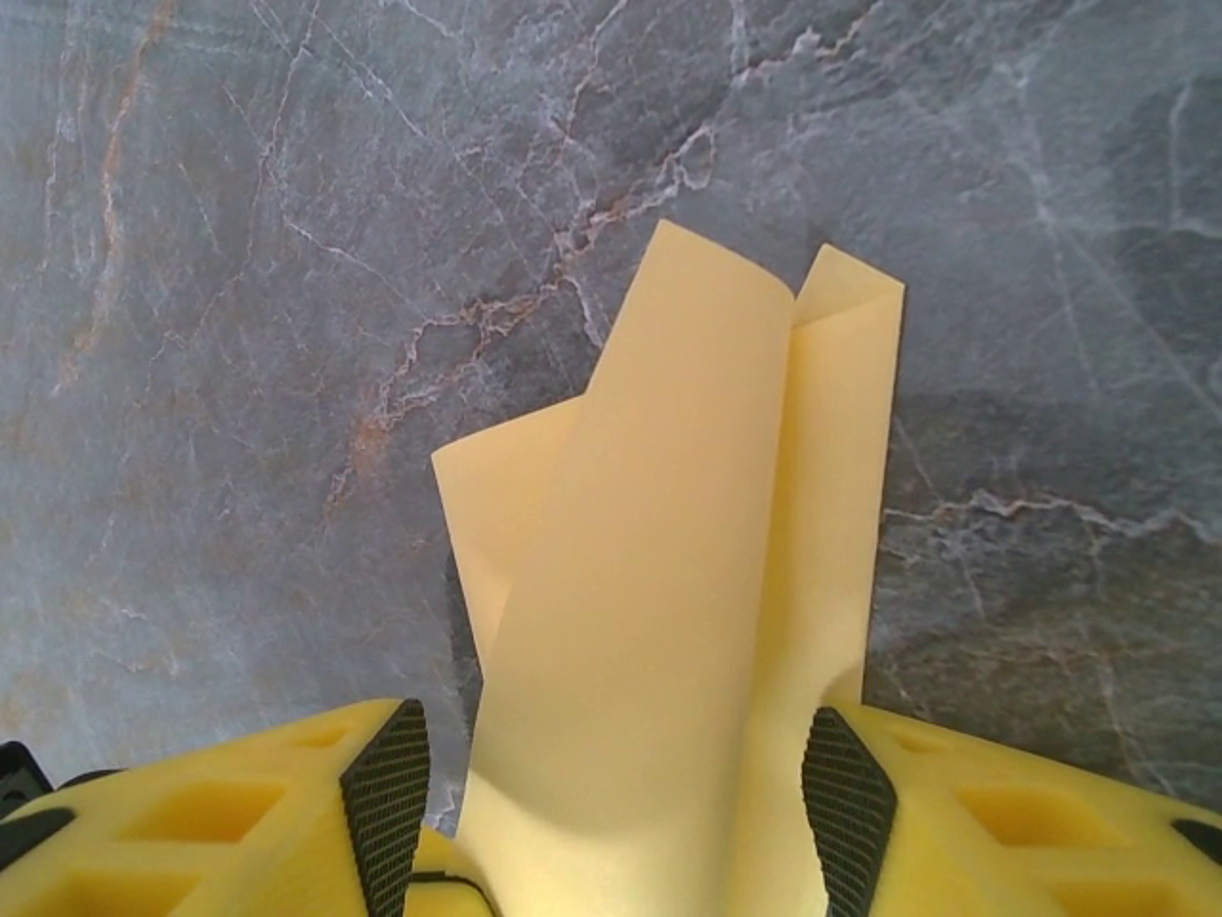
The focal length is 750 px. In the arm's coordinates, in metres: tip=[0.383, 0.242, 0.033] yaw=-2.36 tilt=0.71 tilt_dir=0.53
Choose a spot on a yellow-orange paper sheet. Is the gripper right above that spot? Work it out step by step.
Yellow-orange paper sheet: at (663, 533)
Where the gripper would land: (630, 725)
Gap right in the image ≈ 0.001 m
Gap up in the image ≈ 0.025 m
Image right, in the arm's axes = (cos(yaw), sin(yaw)) = (cos(-2.36), sin(-2.36)) = (-0.710, -0.704)
Image up, in the arm's axes = (-sin(yaw), cos(yaw)) = (0.704, -0.710)
Move = gap right * image right + gap up * image up = 0.001 * (-0.710, -0.704) + 0.025 * (0.704, -0.710) = (0.017, -0.018) m
Goal = tip + move = (0.383, 0.242) + (0.017, -0.018) = (0.400, 0.224) m
Distance to move = sqrt(0.017^2 + (-0.018)^2) = 0.025 m
Lined up (within 0.02 m)? 0.025 >= 0.02, so no
